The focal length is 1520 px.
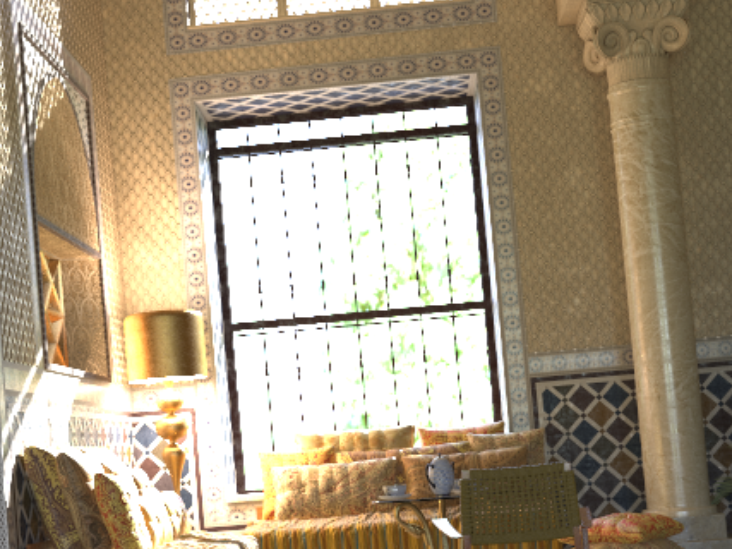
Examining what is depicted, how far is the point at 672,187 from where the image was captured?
46.2ft

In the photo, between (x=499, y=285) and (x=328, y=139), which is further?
(x=328, y=139)

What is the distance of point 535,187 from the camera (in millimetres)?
15003

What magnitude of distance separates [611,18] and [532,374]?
3.42 meters

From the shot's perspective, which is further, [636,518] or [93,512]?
[636,518]

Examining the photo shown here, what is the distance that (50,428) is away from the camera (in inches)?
449

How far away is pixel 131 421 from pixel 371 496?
8.39 ft

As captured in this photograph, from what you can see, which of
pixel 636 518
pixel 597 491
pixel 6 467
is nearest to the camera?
pixel 6 467

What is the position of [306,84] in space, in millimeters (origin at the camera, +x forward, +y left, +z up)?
(15187, 597, 1861)

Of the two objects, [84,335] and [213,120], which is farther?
[213,120]

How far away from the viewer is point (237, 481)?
15.7 meters

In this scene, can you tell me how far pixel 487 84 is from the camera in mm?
15123

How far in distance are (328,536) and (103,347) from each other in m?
2.69

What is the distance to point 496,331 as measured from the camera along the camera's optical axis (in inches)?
609

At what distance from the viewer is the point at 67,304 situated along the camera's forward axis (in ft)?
44.1

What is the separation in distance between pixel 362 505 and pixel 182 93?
4504mm

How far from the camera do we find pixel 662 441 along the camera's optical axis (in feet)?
45.2

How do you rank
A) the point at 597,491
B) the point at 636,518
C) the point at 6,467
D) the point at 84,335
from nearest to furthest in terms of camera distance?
the point at 6,467 → the point at 636,518 → the point at 84,335 → the point at 597,491

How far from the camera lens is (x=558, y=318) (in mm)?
14838

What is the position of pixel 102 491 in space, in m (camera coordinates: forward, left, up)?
(10.29, 1.81, -1.49)

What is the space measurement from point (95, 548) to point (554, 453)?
18.8 ft

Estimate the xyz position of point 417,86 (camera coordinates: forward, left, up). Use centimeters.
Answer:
(1547, -51, 187)

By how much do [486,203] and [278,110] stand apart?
2.39 metres
